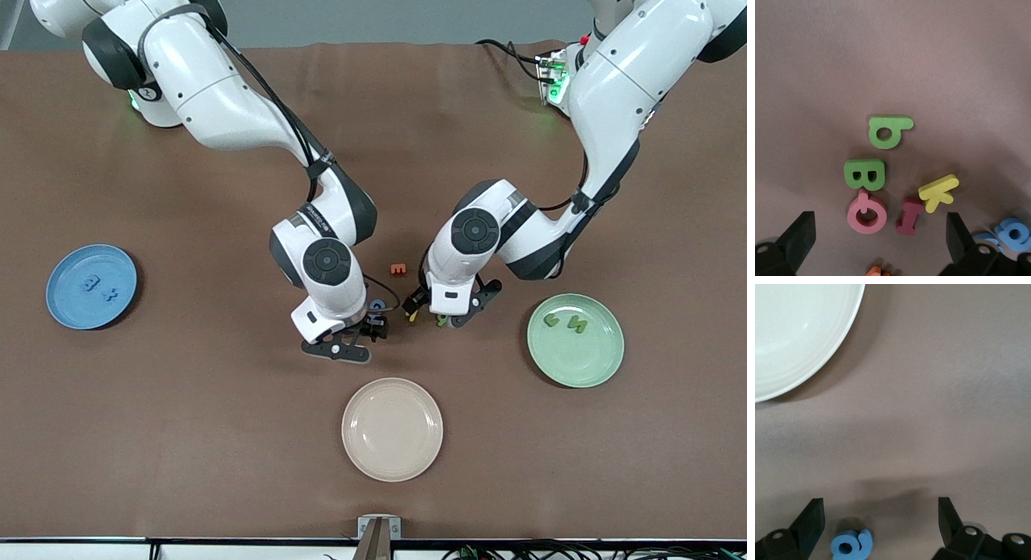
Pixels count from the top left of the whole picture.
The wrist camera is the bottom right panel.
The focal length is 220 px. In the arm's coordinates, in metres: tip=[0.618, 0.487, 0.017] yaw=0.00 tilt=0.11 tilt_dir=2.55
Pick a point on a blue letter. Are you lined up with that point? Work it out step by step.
Blue letter: at (852, 545)
Going straight down, the gripper lands at: (883, 495)
Gap right in the image ≈ -0.025 m
Gap up in the image ≈ -0.039 m
Image right, in the arm's axes = (cos(yaw), sin(yaw)) = (cos(0.00), sin(0.00)) = (1.000, 0.000)
Image up, in the arm's axes = (-sin(yaw), cos(yaw)) = (0.000, 1.000)
Move = gap right × image right + gap up × image up = -0.025 × (1.000, 0.000) + (-0.039) × (0.000, 1.000) = (-0.025, -0.039) m
Target = tip + move = (0.618, 0.487) + (-0.025, -0.039) = (0.593, 0.448) m
Length of the move = √((-0.025)² + (-0.039)²) = 0.046 m
Lined up (within 0.02 m)? 0.046 ≥ 0.02, so no
